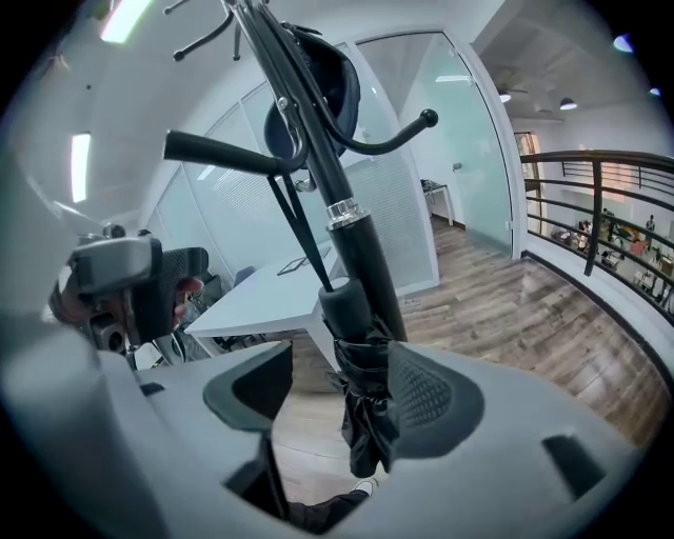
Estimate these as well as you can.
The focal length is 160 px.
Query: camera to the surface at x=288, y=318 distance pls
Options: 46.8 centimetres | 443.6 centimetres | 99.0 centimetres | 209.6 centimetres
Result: 46.8 centimetres
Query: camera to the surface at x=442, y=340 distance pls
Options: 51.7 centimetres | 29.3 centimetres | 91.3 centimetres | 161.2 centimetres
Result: 91.3 centimetres
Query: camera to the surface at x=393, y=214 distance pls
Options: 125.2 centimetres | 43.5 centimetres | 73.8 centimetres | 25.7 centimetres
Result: 125.2 centimetres
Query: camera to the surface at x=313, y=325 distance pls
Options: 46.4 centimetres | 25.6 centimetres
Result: 46.4 centimetres
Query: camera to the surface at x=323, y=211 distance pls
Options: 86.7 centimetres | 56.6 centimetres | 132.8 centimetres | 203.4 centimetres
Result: 132.8 centimetres
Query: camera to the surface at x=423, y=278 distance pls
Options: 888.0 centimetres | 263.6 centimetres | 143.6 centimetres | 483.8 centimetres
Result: 143.6 centimetres
